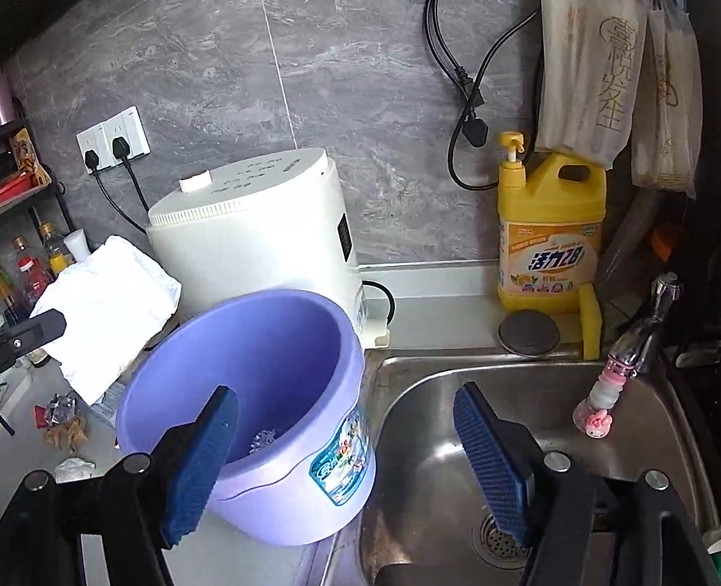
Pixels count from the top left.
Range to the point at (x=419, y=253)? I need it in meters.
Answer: 0.558
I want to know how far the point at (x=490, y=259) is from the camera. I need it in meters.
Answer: 0.541
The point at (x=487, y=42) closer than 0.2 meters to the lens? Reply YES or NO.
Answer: NO
